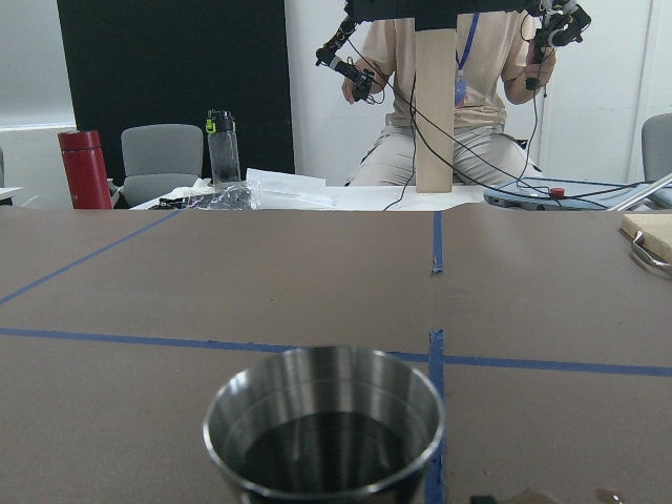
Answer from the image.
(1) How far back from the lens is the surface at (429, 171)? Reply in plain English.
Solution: About 126.6 cm.
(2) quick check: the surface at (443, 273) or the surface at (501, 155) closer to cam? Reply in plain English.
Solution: The surface at (443, 273), I think.
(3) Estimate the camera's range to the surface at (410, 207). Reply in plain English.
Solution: I'd say 115.6 cm.
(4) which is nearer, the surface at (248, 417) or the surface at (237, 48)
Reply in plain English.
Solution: Pretty sure it's the surface at (248, 417).
